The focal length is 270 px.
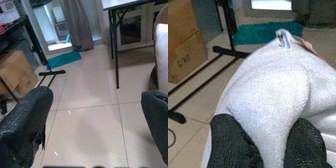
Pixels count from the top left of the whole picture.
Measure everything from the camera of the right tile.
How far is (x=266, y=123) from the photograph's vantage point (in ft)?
0.241

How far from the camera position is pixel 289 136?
0.074 m

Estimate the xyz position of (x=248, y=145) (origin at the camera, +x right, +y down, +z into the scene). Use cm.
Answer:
(-0.1, 1.5, 6.7)

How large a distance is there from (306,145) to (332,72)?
0.071 metres

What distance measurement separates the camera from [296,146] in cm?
6.9

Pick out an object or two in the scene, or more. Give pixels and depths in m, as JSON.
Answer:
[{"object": "pillow", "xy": [323, 117], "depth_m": 0.107}]

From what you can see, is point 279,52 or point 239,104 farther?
point 279,52

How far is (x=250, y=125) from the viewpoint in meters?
0.074

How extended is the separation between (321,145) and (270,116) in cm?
1.6

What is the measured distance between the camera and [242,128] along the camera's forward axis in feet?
0.242

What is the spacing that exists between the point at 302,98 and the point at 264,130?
2.2cm

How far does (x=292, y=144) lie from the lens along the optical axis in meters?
0.069

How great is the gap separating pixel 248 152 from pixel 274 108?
0.018 m

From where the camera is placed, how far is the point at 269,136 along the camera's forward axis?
2.79 inches

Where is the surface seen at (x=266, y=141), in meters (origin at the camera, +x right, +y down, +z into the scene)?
(0.004, 0.015, 0.070)

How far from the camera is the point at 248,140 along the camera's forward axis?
0.229 feet
